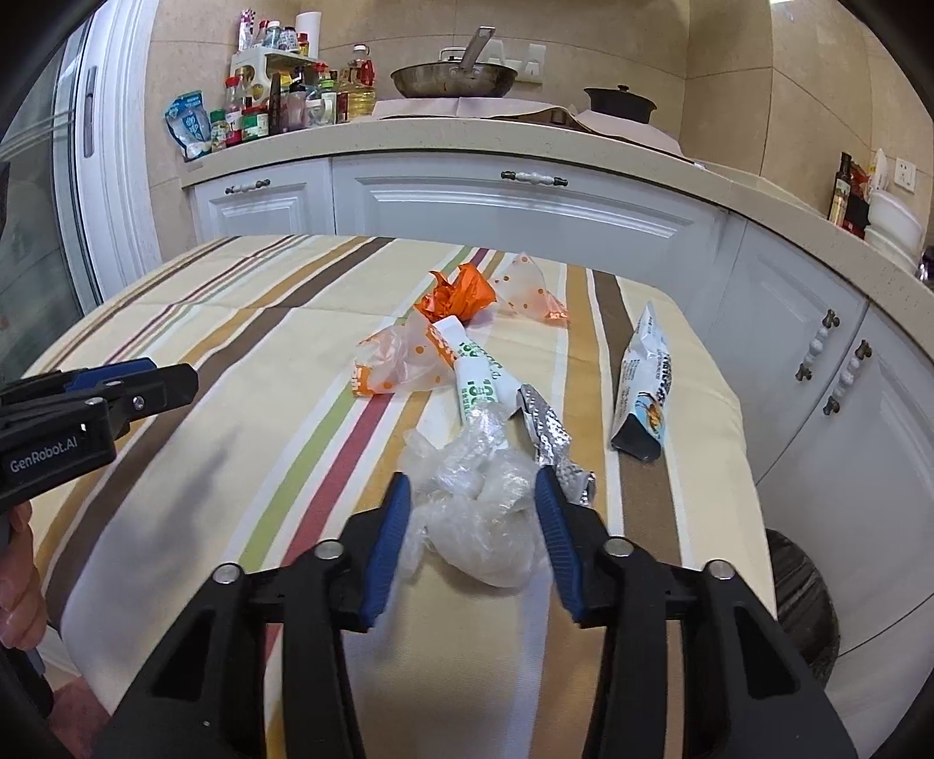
the packet seen at 637,425 or the plastic bag seen at 520,288 nearer to camera
Answer:
That would be the packet.
Need to know how long the plastic bag seen at 520,288 is before moving on.
Answer:
Estimated 5.4 cm.
